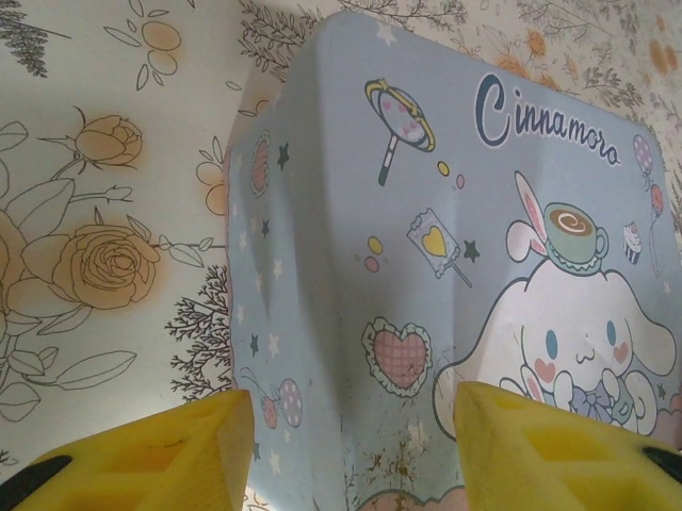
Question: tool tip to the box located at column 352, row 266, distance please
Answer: approx 34 mm

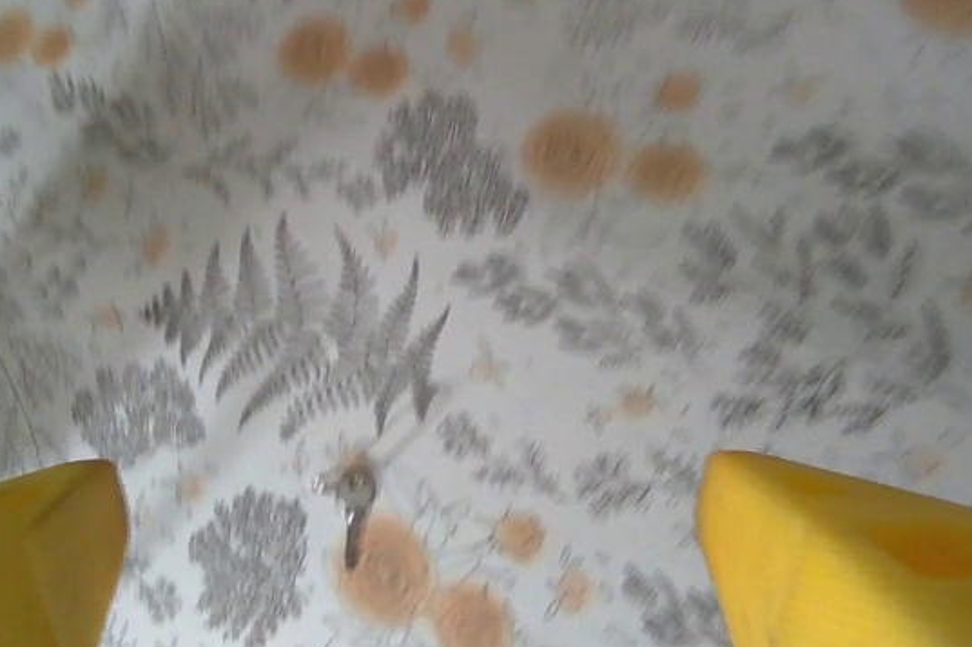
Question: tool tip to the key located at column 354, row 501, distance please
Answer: approx 222 mm

